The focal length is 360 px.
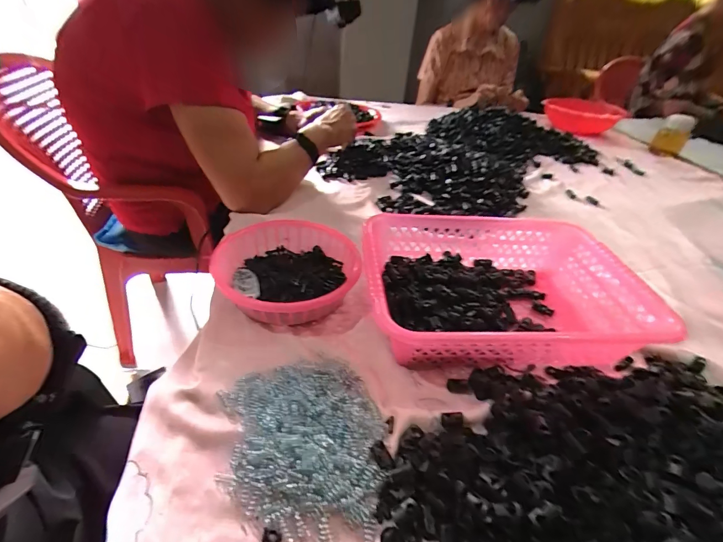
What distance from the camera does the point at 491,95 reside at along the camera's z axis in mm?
1214

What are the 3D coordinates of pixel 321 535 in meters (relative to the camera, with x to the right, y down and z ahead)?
(-0.028, 0.186, 0.249)

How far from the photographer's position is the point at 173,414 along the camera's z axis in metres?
0.315

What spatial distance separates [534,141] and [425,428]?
0.911 metres

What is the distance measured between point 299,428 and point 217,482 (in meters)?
0.070

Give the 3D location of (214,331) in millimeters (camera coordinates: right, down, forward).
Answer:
(-162, 66, 389)

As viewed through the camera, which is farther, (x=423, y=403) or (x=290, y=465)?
(x=423, y=403)

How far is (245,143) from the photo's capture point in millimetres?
528

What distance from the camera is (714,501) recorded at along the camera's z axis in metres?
0.247

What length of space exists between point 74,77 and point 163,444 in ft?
2.165

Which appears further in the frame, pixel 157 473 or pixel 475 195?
pixel 475 195

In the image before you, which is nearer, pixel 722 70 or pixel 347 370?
pixel 347 370

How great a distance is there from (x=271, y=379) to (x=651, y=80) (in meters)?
1.926

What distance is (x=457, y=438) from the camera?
301 millimetres

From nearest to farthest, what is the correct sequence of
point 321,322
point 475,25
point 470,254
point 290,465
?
1. point 290,465
2. point 321,322
3. point 470,254
4. point 475,25

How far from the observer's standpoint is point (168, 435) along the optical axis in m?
0.301

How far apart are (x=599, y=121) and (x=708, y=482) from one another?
1.089 meters

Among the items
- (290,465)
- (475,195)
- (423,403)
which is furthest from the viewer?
(475,195)

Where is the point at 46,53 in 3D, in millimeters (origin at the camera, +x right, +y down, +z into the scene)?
(-551, -379, 620)

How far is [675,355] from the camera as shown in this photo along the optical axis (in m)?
0.409

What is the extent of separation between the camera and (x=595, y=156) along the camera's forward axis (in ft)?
3.110

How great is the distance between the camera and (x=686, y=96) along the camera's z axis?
132.8 centimetres

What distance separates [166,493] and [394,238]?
357 millimetres
